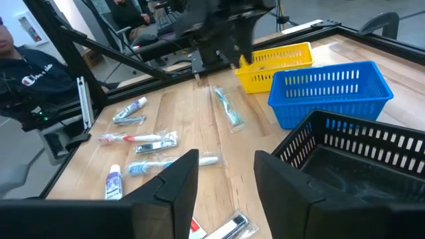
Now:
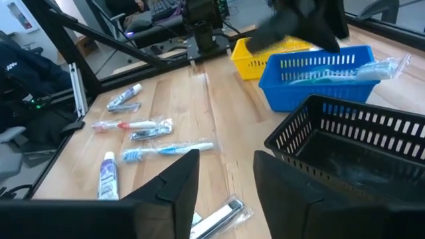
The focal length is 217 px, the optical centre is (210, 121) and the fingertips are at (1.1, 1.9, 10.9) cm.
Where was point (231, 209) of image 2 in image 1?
[236, 224]
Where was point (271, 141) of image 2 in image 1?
[276, 155]
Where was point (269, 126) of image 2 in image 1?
[274, 140]
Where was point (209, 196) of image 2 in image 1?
[214, 211]
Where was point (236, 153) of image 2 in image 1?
[240, 168]
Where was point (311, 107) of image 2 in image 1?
[315, 122]
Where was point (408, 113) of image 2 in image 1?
[411, 130]
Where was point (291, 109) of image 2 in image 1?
[296, 124]
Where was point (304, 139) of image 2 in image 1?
[308, 153]
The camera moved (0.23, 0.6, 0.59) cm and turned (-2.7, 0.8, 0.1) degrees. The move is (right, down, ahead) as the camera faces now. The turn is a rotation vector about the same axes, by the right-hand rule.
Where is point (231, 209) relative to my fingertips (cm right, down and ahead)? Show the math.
Match in image 1: (236, 224)
Lens distortion: small
Without the rotation = (236, 224) rotated by (2.7, -0.8, -0.1) degrees = (233, 212)
Shift in y = 212 - 209 = 3 px, too small to triangulate
Depth by eye ≈ 24.7 cm
Right of the camera = (x - centre x) · depth / focal length = (231 - 210) · 24.7 / 217 = 2.4 cm
Down from the camera = (y - centre y) · depth / focal length = (209 - 121) · 24.7 / 217 = 10.0 cm
Offset = (right, down, depth) - fingertips = (2.4, 10.0, 24.7) - (1.1, 1.9, 10.9) = (1.3, 8.1, 13.8) cm
Between the fingers? no
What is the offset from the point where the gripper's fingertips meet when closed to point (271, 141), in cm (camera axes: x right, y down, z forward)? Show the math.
Match in image 1: (276, 155)
Lens distortion: small
Without the rotation = (276, 155) rotated by (2.7, -0.8, -0.1) degrees = (272, 144)
Shift in y = 144 - 141 = 3 px, too small to triangulate
Depth by eye ≈ 24.4 cm
Right of the camera ≈ 7.0 cm
Down from the camera ≈ 2.3 cm
Offset = (right, down, depth) - fingertips = (7.0, 2.3, 24.4) - (1.1, 1.9, 10.9) = (5.9, 0.4, 13.5) cm
Between the fingers? no
